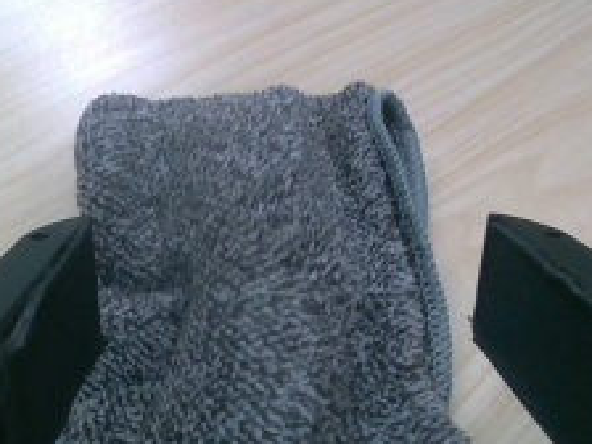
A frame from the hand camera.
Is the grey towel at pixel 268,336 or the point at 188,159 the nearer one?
The nearer to the camera, of the grey towel at pixel 268,336 and the point at 188,159, is the grey towel at pixel 268,336.

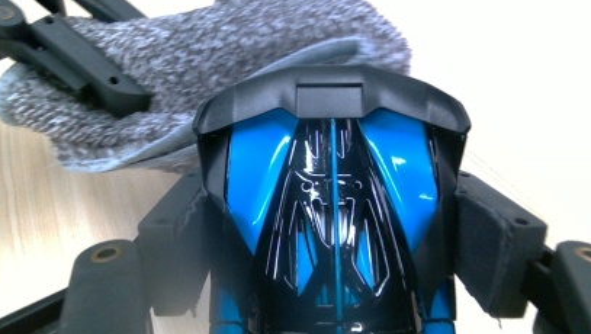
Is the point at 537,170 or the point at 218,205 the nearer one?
The nearer to the camera, of the point at 537,170 and the point at 218,205, is the point at 218,205.

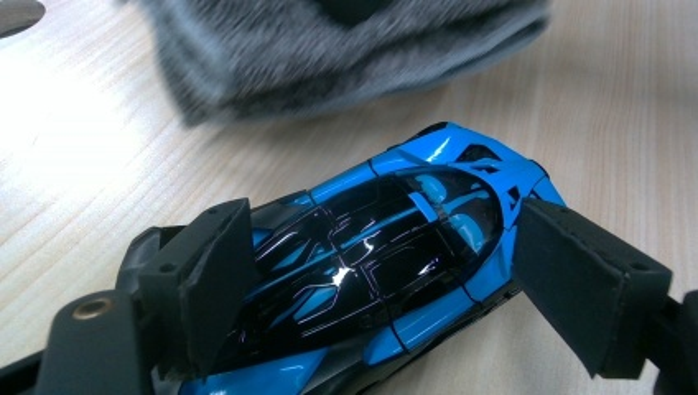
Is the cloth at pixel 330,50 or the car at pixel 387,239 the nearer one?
The nearer to the camera, of the cloth at pixel 330,50 and the car at pixel 387,239, is the car.

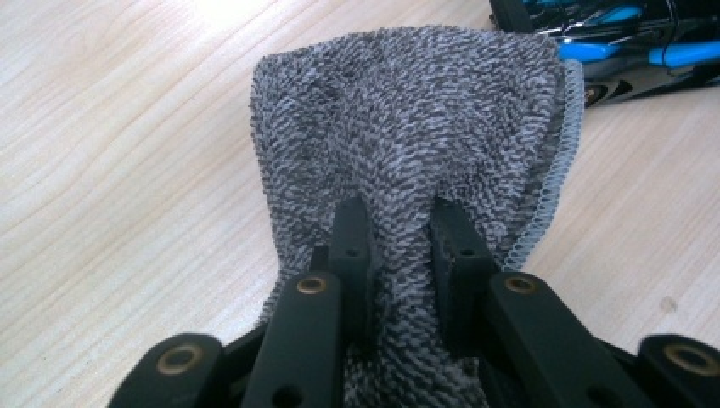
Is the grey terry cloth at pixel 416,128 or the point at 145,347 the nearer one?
The nearer to the camera, of the grey terry cloth at pixel 416,128 and the point at 145,347, is the grey terry cloth at pixel 416,128.

